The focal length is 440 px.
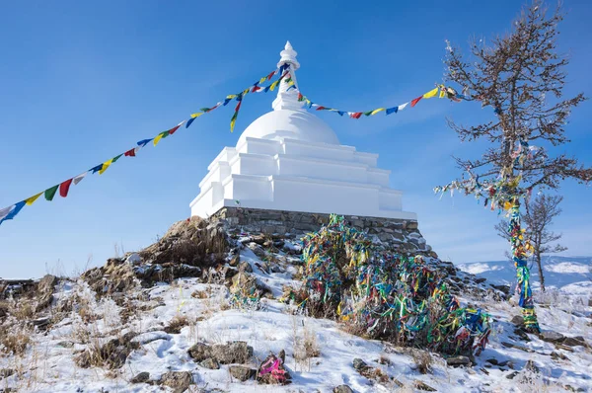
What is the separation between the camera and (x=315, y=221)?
13852mm

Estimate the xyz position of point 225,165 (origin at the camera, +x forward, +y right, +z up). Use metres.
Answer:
(15.67, -2.51, 1.10)

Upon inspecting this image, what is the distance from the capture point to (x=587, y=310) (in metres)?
10.5

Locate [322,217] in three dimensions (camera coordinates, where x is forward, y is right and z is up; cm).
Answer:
(1402, 83, -67)

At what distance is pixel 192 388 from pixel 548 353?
5210 mm

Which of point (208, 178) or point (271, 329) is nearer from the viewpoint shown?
point (271, 329)

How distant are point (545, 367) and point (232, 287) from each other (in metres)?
4.62

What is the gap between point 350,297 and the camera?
22.8 ft

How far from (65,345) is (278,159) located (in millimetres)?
10216

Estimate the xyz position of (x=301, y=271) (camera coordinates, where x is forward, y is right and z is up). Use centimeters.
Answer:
(845, 10, -143)

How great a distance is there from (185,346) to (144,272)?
3.19 metres

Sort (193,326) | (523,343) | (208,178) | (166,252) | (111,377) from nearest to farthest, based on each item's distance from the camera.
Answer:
1. (111,377)
2. (193,326)
3. (523,343)
4. (166,252)
5. (208,178)

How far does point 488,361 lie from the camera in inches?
227

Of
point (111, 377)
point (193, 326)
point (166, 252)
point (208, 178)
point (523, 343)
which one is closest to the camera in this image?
point (111, 377)

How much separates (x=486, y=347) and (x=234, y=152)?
1181 cm

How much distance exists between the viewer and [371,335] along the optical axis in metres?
5.87

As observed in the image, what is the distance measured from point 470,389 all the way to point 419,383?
60cm

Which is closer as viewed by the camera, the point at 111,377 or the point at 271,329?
the point at 111,377

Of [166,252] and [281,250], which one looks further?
[281,250]

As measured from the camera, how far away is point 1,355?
196 inches

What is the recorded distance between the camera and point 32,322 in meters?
5.82

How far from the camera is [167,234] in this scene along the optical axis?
41.3 feet

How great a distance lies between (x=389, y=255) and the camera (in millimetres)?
7680
